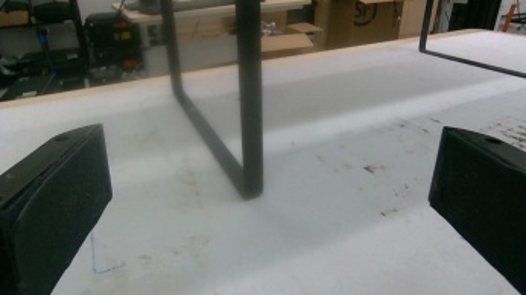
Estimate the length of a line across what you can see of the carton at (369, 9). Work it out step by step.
Real size: about 48.4 cm
Edges: (330, 12), (401, 8)
Size in pixels = sqrt((401 - 330)^2 + (12 - 8)^2) = 71 px
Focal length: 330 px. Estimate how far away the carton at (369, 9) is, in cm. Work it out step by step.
Depth = focal length * real size / size in pixels = 330 * 48.4 / 71 = 225.0 cm
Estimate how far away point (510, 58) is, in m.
0.427
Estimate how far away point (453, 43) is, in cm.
51.1
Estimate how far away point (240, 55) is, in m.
0.159
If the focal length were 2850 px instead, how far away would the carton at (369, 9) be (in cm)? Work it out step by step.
Depth = focal length * real size / size in pixels = 2850 * 48.4 / 71 = 1942.8 cm
